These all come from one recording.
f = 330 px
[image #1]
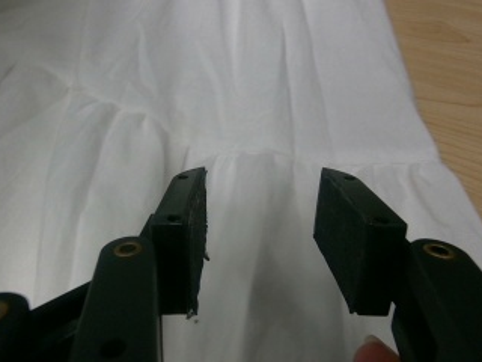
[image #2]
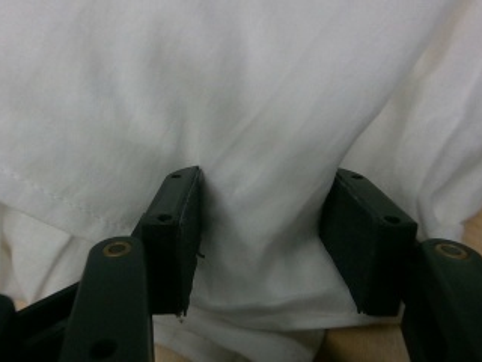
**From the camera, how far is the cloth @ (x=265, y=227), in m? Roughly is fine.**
0.09

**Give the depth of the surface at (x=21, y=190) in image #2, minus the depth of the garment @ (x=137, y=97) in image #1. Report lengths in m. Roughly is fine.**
-0.07

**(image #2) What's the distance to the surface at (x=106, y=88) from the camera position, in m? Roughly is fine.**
0.13

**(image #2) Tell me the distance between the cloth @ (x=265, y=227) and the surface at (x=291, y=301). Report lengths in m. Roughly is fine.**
0.02

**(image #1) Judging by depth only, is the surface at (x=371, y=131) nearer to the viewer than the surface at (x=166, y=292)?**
no

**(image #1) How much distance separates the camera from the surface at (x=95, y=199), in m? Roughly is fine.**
0.15

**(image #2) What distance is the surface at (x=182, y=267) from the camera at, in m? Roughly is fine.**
0.07

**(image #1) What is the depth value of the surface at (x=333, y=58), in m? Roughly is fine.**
0.22

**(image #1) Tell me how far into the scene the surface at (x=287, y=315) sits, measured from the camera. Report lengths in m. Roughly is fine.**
0.13

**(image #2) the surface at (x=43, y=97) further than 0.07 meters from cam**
yes

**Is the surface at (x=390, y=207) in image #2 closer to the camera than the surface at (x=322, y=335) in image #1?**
yes

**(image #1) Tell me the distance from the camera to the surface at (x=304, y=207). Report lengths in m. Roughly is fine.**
0.15

